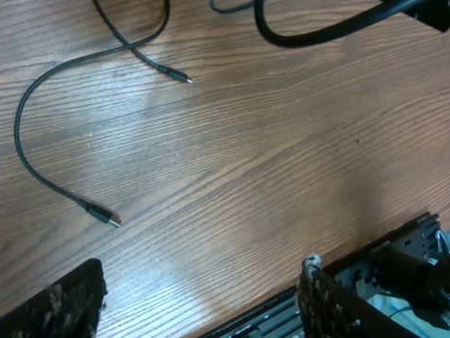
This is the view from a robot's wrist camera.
Question: Side offset from my fingertips to the small plug @ (171,71)?
Answer: 3.9 cm left, approximately.

Question: What distance is the small plug @ (171,71) from the camera at?
Answer: Approximately 34.2 cm.

Question: For the small plug @ (171,71), give the up-or-down offset from the gripper's boresight in the wrist image.
Answer: Just 2.0 cm up.

